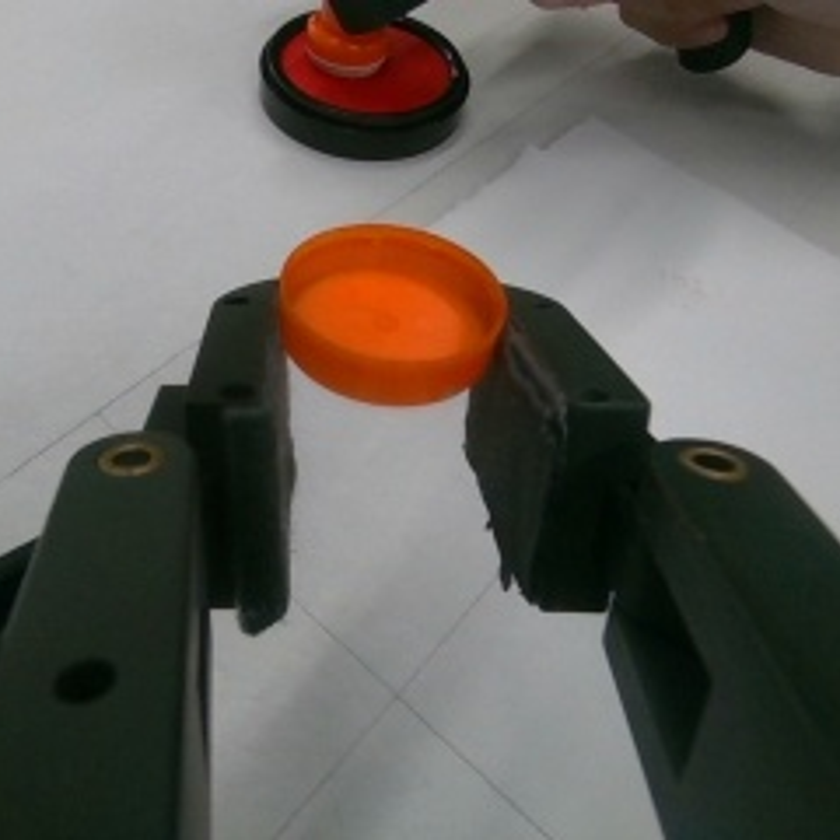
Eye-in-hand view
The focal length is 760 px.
Query: need width of the orange cap
Use cm. Roughly is fine. Spell it out.
Result: Three centimetres.
Query: How far back from the lens is the orange cap (cm)? Roughly is fine. Spell it out.
Result: Eleven centimetres.
